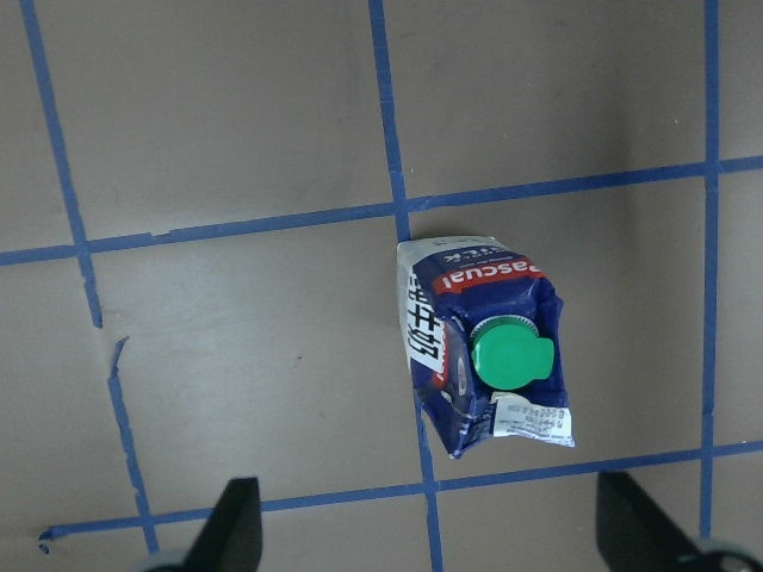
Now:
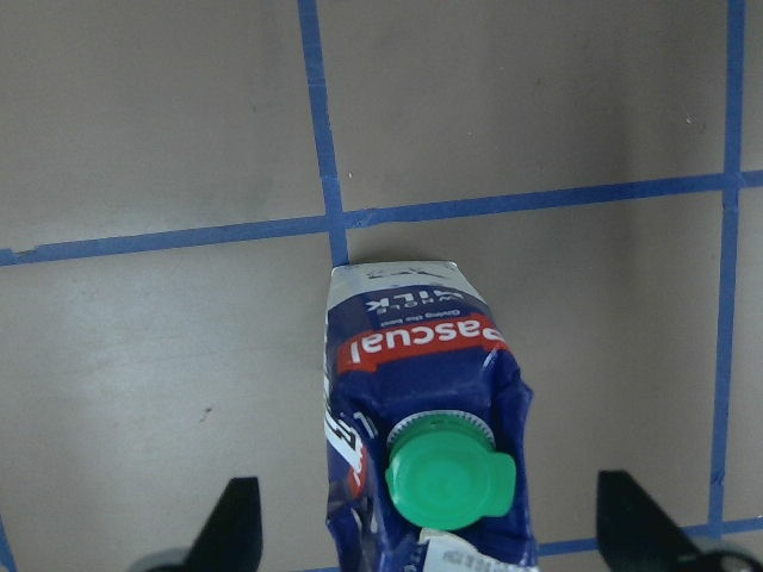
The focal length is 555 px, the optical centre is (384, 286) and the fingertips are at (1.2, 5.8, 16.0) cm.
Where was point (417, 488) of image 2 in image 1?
[492, 362]
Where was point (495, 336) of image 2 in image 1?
[537, 270]
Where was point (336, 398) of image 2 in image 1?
[440, 307]
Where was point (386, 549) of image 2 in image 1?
[474, 399]
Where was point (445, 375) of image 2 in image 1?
[506, 294]
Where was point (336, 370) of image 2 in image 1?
[435, 293]
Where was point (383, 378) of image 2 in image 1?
[466, 296]
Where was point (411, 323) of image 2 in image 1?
[481, 264]
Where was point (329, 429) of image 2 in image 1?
[414, 350]
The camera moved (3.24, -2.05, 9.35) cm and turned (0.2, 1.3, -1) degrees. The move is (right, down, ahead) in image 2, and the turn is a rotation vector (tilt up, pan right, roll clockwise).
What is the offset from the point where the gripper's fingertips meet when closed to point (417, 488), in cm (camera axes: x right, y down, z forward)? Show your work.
Match in image 1: (492, 362)
Lens distortion: small
Without the rotation = (492, 362) rotated by (-0.2, -1.3, 1) degrees = (478, 365)
Shift in y = 365 - 488 = -123 px
Pixels from centre = 365 - 286 = 79 px
Depth = (focal length * move down - pixels from centre * move ahead) / shift = (555 * (-2.05) - 79 * 9.35) / (-123) = (-1137.75 - 738.65) / (-123) = -1876.4 / (-123) = 15.3 cm
Right of the camera = (x - centre x) * depth / focal length = (417 - 384) * 15.3 / 555 = 0.9 cm
Down from the camera = (y - centre y) * depth / focal length = (488 - 286) * 15.3 / 555 = 5.6 cm
Offset = (right, down, depth) - fingertips = (0.9, 5.6, 15.3) - (1.2, 5.8, 16.0) = (-0.3, -0.2, -0.7) cm
Between the fingers? yes
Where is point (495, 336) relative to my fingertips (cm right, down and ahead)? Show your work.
Match in image 1: (537, 270)
Lens distortion: small
Without the rotation = (537, 270) rotated by (-0.2, -1.3, 1) degrees = (524, 275)
Shift in y = 275 - 336 = -61 px
Pixels from centre = 275 - 286 = -11 px
Depth = (focal length * move down - pixels from centre * move ahead) / shift = (555 * (-2.05) - (-11) * 9.35) / (-61) = (-1137.75 - (-102.85)) / (-61) = -1034.9 / (-61) = 17.0 cm
Right of the camera = (x - centre x) * depth / focal length = (495 - 384) * 17.0 / 555 = 3.4 cm
Down from the camera = (y - centre y) * depth / focal length = (336 - 286) * 17.0 / 555 = 1.5 cm
Offset = (right, down, depth) - fingertips = (3.4, 1.5, 17.0) - (1.2, 5.8, 16.0) = (2.2, -4.3, 1.0) cm
Between the fingers? no
